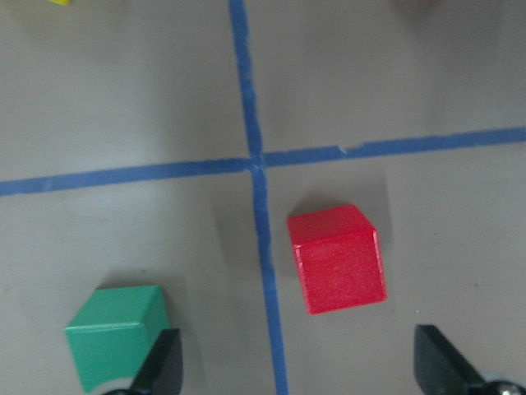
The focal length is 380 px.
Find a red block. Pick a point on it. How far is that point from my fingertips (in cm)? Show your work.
Where the fingertips would meet: at (294, 335), depth ~ 16.0 cm
Red block: at (334, 240), depth ~ 21.9 cm
Ahead = object depth - fingertip depth = 21.9 - 16.0 = 5.9 cm
Right of the fingertips ~ 2.8 cm
Down from the fingertips ~ -3.4 cm
Straight-line distance = sqrt(ahead**2 + right**2 + down**2) = sqrt(5.9**2 + 2.8**2 + (-3.4)**2) = 7.4 cm
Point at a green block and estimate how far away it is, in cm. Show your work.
Location: (112, 333)
Opposite edges: (70, 347), (167, 317)
Apparent size = sqrt((167 - 70)**2 + (347 - 317)**2) = 102 px
Real size ~ 6.4 cm
Depth = focal length * real size / apparent size = 380 * 6.4 / 102 = 23.8 cm
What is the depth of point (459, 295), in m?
0.285
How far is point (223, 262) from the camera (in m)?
0.275
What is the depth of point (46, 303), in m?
0.277
